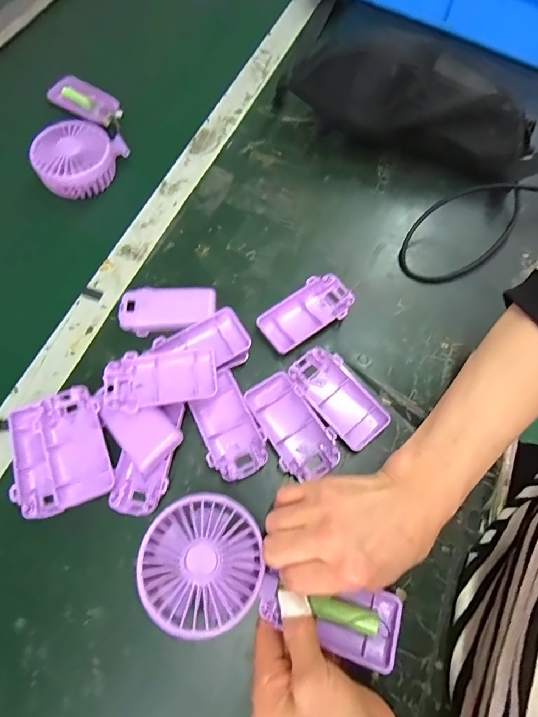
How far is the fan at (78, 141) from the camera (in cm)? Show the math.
Edge pixels: (74, 76), (74, 200)
Physical size: about 15.3 cm
Apparent size = 200 - 76 = 124 px
Focal length: about 410 px
Depth = focal length * physical size / apparent size = 410 * 15.3 / 124 = 50.6 cm
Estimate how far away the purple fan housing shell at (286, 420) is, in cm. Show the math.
Edge pixels: (267, 378), (321, 476)
Physical size: about 9.8 cm
Apparent size = sqrt((321 - 267)^2 + (476 - 378)^2) = 112 px
Depth = focal length * physical size / apparent size = 410 * 9.8 / 112 = 35.9 cm
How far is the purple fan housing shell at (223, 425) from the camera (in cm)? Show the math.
Edge pixels: (217, 372), (263, 467)
Physical size: about 9.2 cm
Apparent size = sqrt((263 - 217)^2 + (467 - 372)^2) = 106 px
Depth = focal length * physical size / apparent size = 410 * 9.2 / 106 = 35.6 cm
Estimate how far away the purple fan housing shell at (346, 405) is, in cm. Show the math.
Edge pixels: (302, 355), (374, 438)
Physical size: about 9.8 cm
Apparent size = sqrt((374 - 302)^2 + (438 - 355)^2) = 110 px
Depth = focal length * physical size / apparent size = 410 * 9.8 / 110 = 36.5 cm
